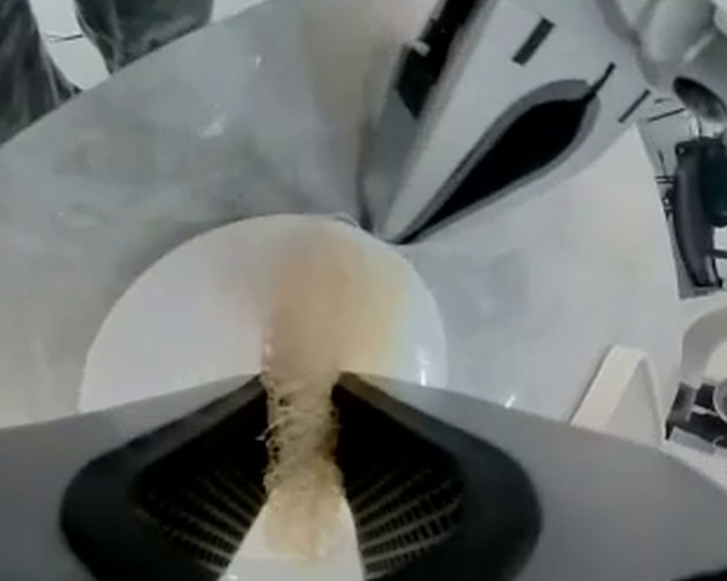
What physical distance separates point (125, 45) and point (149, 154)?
261 millimetres

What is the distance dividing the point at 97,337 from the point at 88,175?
57 millimetres

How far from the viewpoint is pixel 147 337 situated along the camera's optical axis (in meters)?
0.112

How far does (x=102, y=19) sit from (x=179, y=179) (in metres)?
0.259

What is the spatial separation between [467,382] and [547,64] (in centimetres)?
16.7

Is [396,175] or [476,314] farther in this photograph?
[476,314]

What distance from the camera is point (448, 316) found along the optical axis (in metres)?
0.188

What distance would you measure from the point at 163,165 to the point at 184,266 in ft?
0.127

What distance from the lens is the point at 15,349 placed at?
0.097m

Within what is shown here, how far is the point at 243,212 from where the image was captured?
129 millimetres

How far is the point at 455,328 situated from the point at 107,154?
179 millimetres

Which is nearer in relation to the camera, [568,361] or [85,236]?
[85,236]

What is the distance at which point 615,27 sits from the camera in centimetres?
6.6

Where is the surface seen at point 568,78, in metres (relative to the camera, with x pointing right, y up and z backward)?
(0.060, 0.055, -0.082)

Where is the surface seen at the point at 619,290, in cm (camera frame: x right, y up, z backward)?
(22.6, -1.1, -29.3)

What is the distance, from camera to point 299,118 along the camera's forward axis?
0.133 meters

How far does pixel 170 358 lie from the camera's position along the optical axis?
119 mm

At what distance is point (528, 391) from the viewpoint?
0.237 m

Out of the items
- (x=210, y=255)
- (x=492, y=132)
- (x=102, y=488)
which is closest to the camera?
(x=102, y=488)

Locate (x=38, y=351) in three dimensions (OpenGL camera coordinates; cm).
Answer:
(-11.4, -3.0, -10.1)

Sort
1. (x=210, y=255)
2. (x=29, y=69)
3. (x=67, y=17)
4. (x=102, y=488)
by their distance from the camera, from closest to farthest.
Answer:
(x=102, y=488), (x=210, y=255), (x=29, y=69), (x=67, y=17)

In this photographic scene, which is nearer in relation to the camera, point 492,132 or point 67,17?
point 492,132

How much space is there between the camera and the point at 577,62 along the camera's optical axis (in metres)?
0.077
